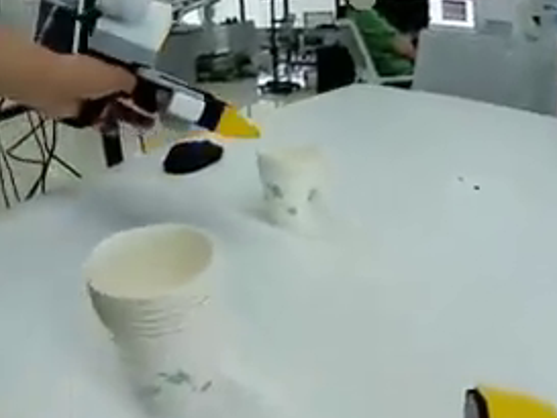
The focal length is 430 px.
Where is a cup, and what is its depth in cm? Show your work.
Pixel: (290, 172)
Endpoints: (264, 187), (321, 187)
Apparent span = 321 - 264 = 57 px
True span: about 6.1 cm
Distance from the camera = focal length * true span / apparent span = 430 * 6.1 / 57 = 46.0 cm
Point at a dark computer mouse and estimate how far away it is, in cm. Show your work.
Pixel: (190, 155)
Endpoints: (165, 159), (221, 153)
Apparent span = sqrt((221 - 165)^2 + (159 - 153)^2) = 56 px
True span: about 9.0 cm
Distance from the camera = focal length * true span / apparent span = 430 * 9.0 / 56 = 69.1 cm
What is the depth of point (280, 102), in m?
4.092
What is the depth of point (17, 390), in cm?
26.5
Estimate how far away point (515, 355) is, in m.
0.249
